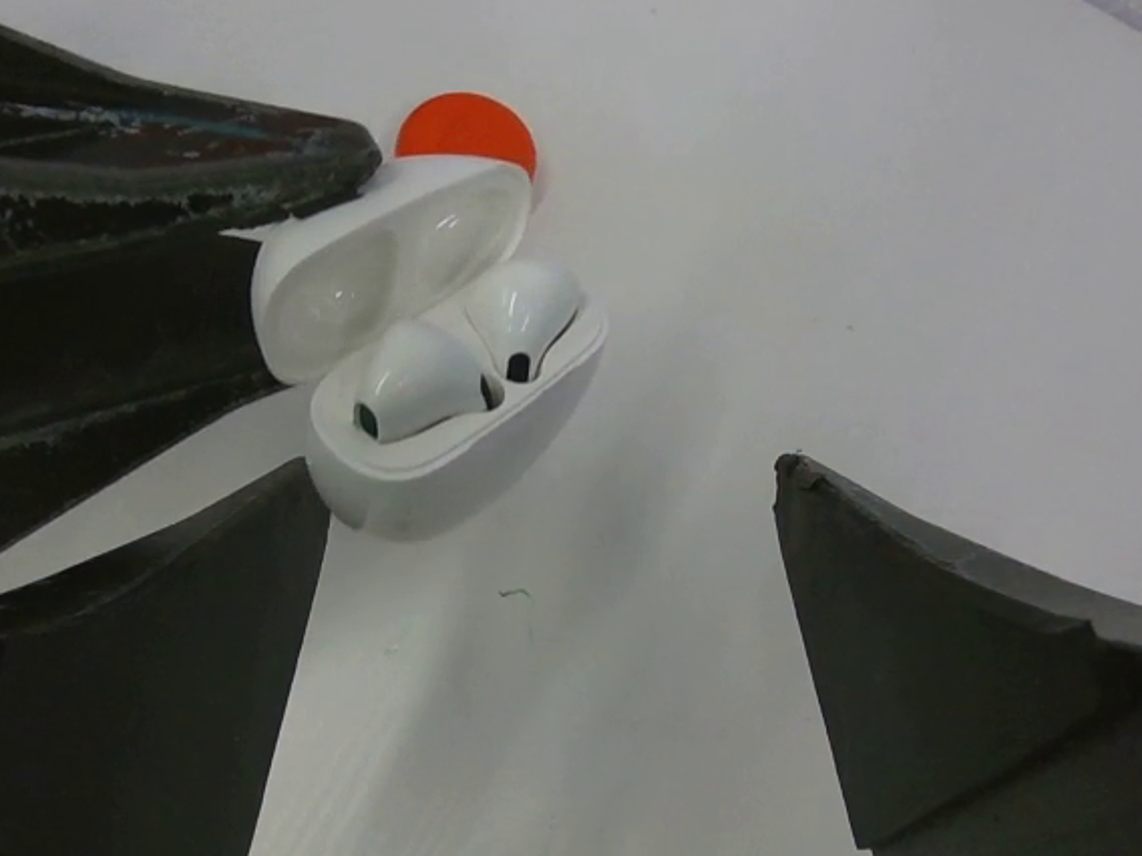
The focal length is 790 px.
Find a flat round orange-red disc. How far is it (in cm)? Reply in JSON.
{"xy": [465, 127], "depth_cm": 26.9}
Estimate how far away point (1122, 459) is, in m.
0.29
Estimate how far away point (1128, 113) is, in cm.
36.0
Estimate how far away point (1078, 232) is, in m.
0.33
